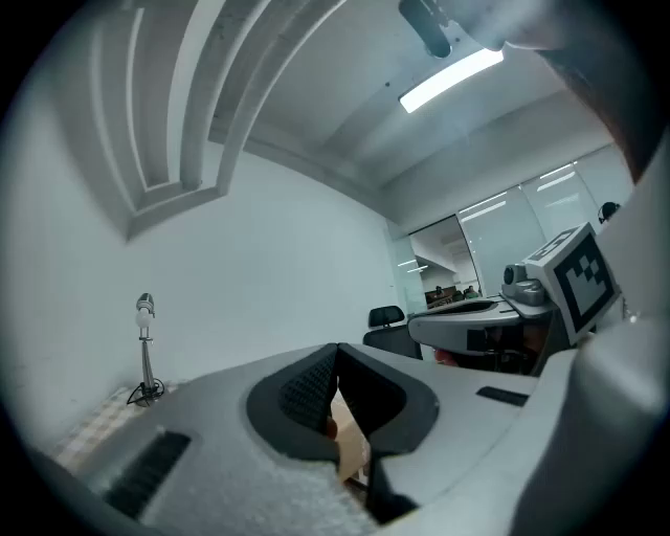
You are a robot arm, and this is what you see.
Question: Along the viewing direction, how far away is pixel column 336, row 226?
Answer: Approx. 1494 millimeters.

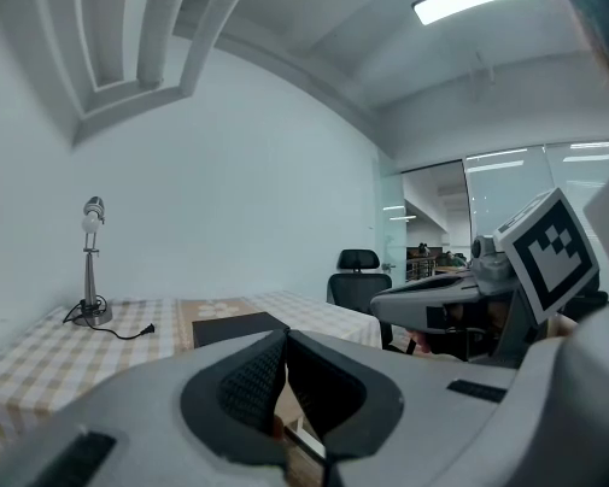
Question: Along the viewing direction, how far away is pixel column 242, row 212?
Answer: Approx. 959 millimeters.

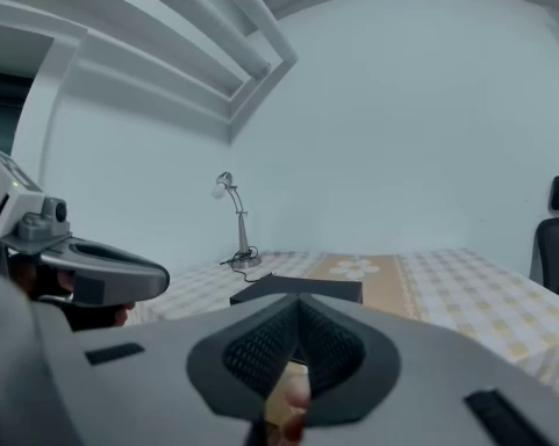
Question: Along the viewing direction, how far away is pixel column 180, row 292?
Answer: Approx. 536 millimeters.

